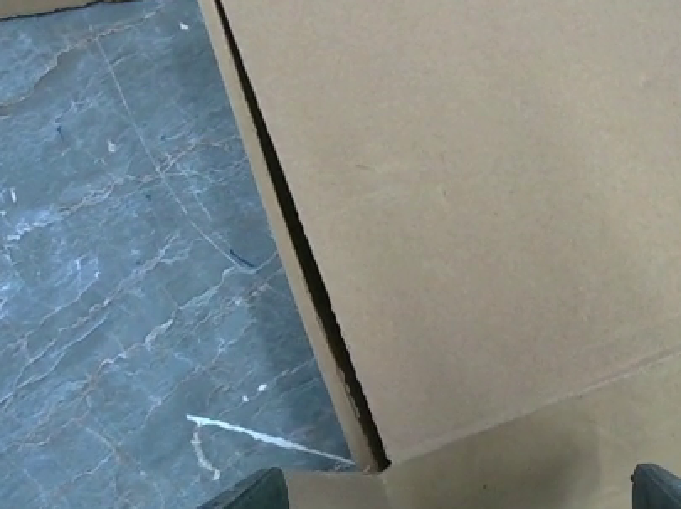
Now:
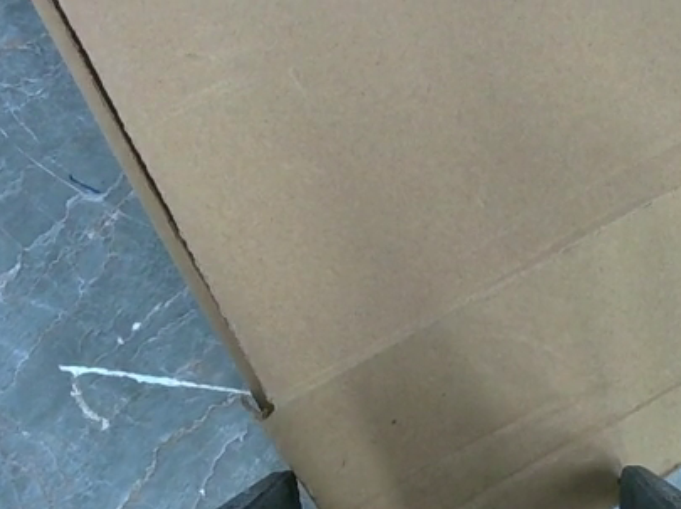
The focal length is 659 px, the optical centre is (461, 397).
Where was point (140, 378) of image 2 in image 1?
[257, 436]
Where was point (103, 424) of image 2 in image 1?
[214, 474]
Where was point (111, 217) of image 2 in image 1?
[259, 288]
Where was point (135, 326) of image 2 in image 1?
[261, 387]
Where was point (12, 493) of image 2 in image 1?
out of view
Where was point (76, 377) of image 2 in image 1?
[199, 427]
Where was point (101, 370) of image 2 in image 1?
[223, 423]
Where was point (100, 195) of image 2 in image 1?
[253, 269]
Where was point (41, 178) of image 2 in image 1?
[206, 250]
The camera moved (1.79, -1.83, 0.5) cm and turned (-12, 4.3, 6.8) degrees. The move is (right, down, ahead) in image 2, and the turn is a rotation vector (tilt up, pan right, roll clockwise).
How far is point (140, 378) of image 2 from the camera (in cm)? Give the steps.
In image 1: (257, 436)
Lens distortion: small
With the camera's turn undone = (257, 436) rotated by (12, -4.3, -6.8) degrees = (198, 325)
Disparity in x = 198 - 140 = 58 px
Pixels from centre = 198 - 461 = -263 px
Depth = (focal length * move right - pixels from centre * move ahead) / disparity = (659 * 1.79 - (-263) * 0.5) / 58 = (1179.61 - (-131.5)) / 58 = 1311.11 / 58 = 22.6 cm
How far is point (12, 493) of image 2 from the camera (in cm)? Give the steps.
In image 1: out of view, so can't triangulate
Depth by eye ~ 21.6 cm
